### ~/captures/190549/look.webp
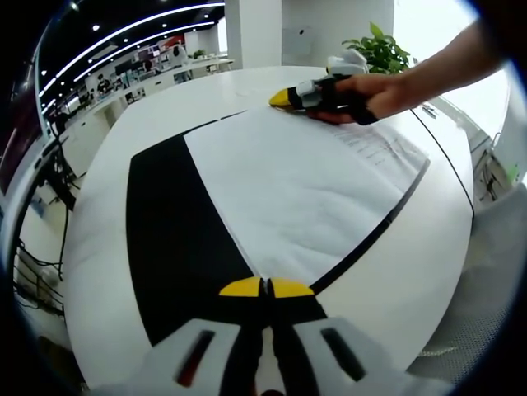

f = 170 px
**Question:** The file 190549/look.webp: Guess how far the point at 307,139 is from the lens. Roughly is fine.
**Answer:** 24 centimeters

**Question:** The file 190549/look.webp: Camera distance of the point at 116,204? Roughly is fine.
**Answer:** 18 centimeters

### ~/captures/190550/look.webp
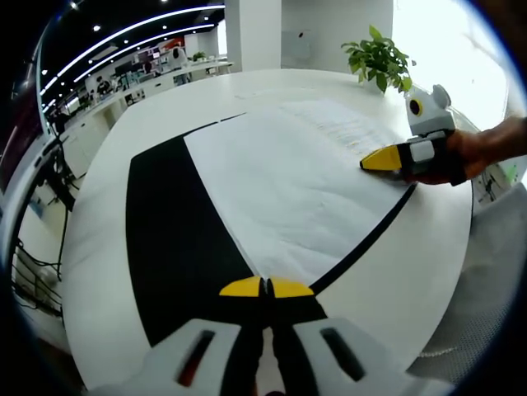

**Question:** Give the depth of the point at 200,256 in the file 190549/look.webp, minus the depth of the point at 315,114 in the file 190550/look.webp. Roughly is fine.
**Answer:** -17 centimeters

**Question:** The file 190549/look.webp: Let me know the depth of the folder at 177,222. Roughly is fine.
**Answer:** 16 centimeters

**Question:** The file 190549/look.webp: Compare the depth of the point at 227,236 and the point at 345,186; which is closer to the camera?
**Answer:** The point at 227,236

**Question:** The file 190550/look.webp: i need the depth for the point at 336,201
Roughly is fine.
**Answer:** 17 centimeters

